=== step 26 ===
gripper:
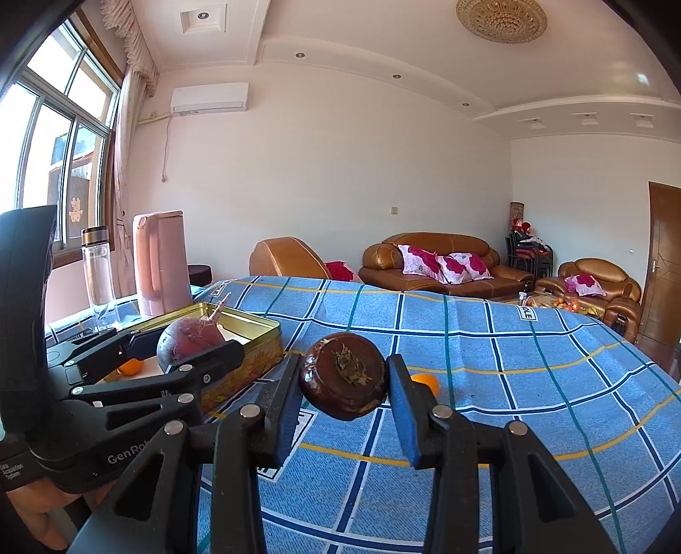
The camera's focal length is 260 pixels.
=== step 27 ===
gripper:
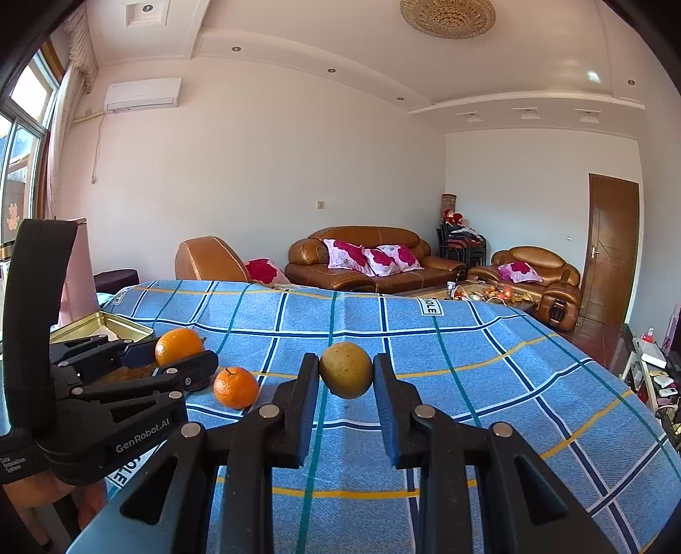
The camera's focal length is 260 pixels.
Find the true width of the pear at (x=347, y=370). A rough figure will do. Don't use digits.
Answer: One inch
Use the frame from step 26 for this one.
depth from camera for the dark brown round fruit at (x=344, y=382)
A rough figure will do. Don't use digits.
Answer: Four inches
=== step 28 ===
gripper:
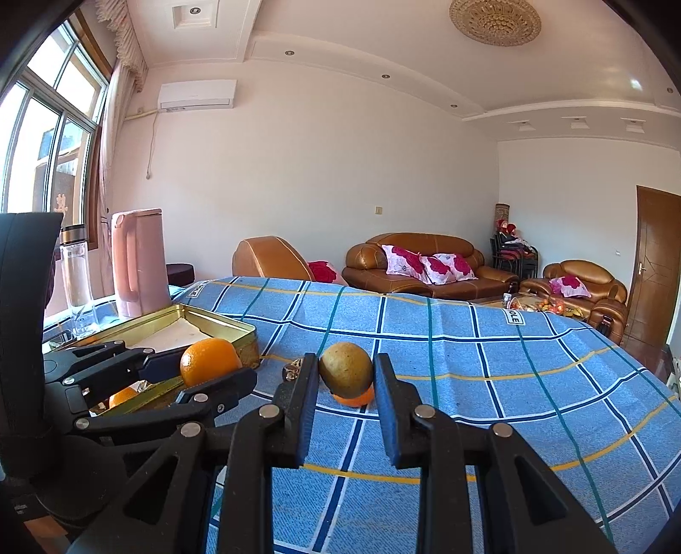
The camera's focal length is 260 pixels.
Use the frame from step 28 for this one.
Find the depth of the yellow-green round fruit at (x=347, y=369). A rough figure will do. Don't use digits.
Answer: Four inches
